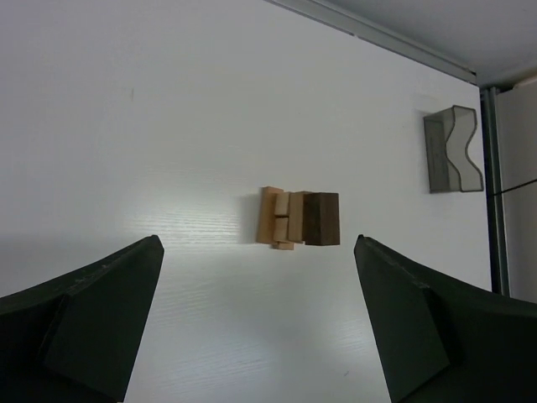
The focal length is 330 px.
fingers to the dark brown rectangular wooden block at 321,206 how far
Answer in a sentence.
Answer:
From the fingertips, the distance to the dark brown rectangular wooden block at 321,206 comes to 22.8 cm.
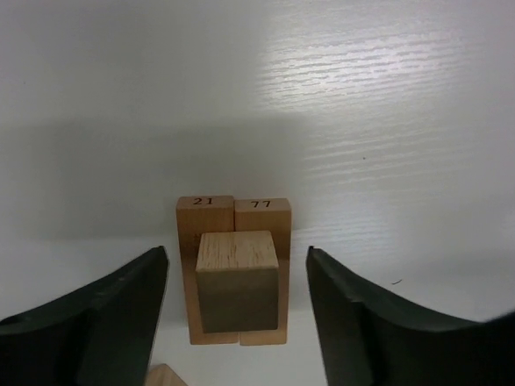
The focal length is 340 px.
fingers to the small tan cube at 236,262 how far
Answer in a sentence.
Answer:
From the fingertips, the distance to the small tan cube at 236,262 comes to 2.4 cm.
